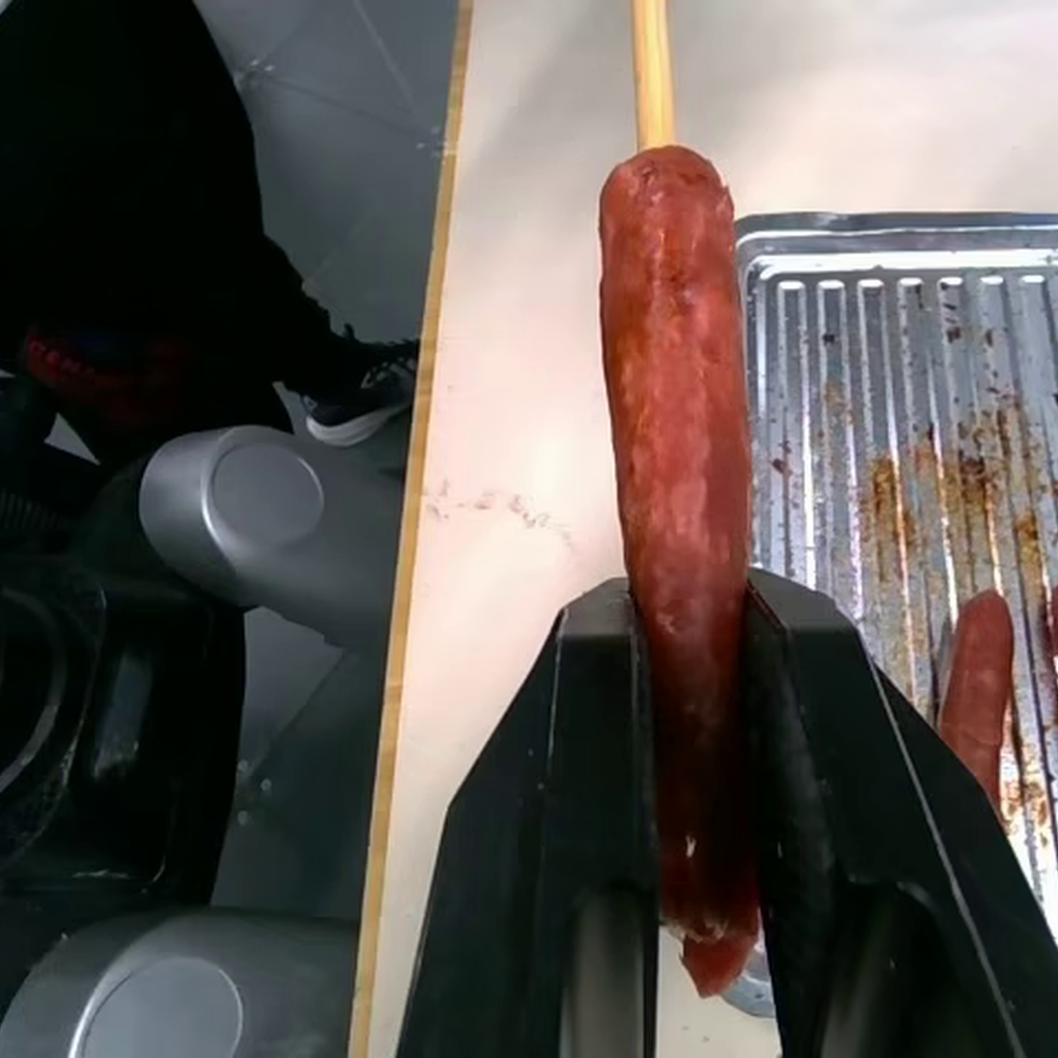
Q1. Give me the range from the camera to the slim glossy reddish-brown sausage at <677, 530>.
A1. I'd estimate 0.087 meters.

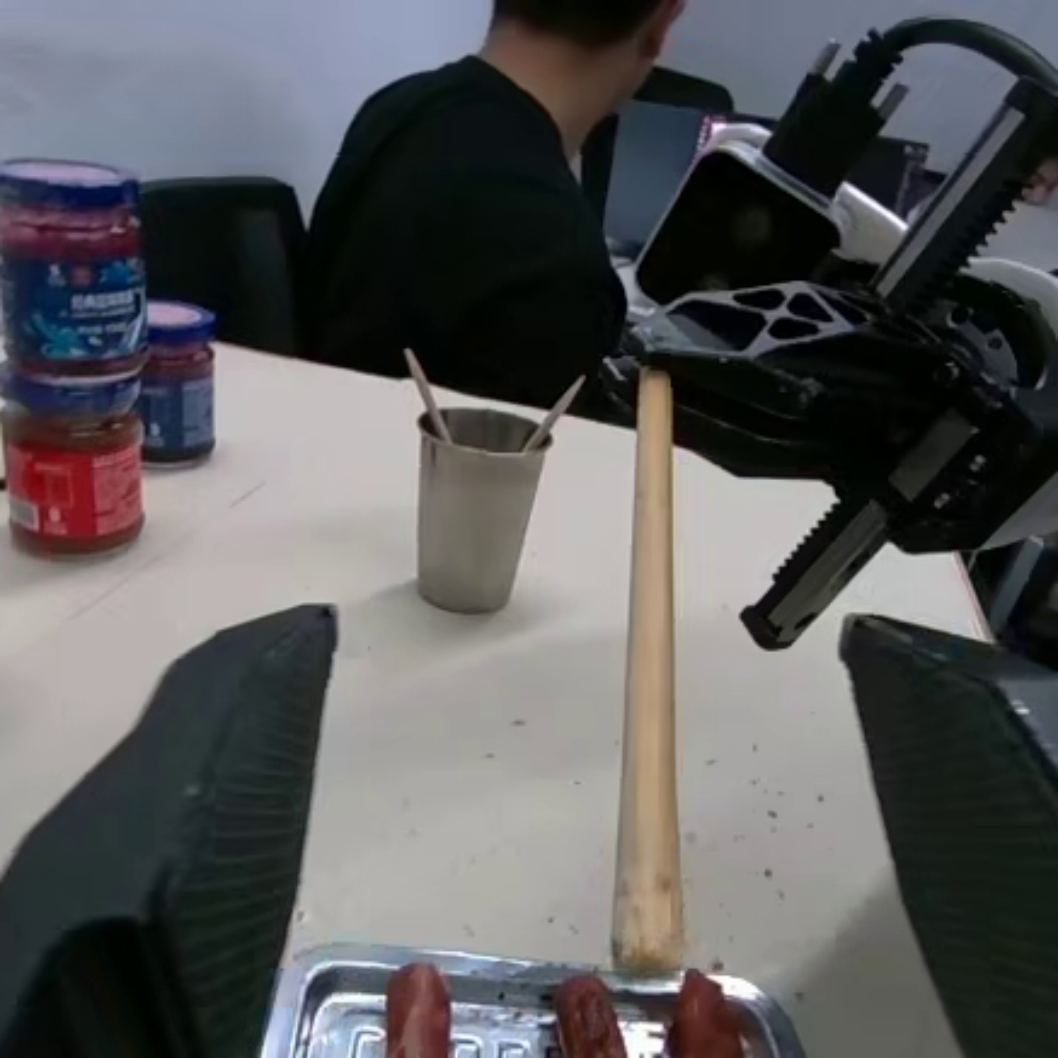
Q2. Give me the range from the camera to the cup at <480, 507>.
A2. I'd estimate 0.436 meters.

